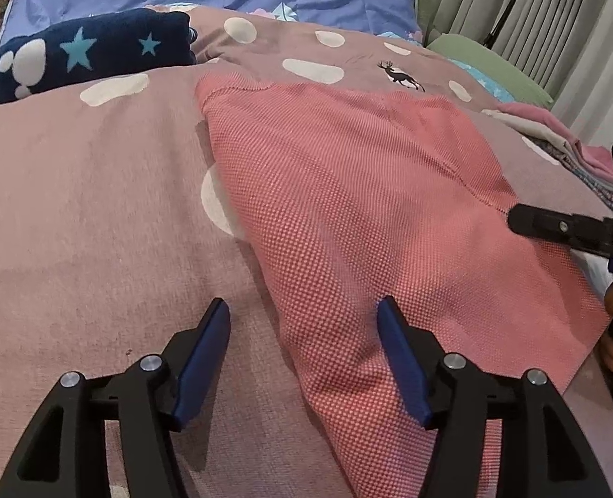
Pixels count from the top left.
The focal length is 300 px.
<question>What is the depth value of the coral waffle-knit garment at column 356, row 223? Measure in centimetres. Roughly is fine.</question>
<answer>roughly 12 centimetres</answer>
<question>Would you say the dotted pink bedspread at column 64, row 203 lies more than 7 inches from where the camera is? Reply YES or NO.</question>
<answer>NO</answer>
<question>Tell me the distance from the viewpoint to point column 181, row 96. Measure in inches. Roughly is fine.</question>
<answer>roughly 8 inches</answer>
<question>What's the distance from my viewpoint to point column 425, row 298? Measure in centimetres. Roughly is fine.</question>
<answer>roughly 12 centimetres</answer>
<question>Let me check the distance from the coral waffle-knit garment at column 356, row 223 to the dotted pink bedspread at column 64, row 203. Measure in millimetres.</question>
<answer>roughly 148 millimetres</answer>
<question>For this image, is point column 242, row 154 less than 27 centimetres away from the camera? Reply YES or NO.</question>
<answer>YES</answer>
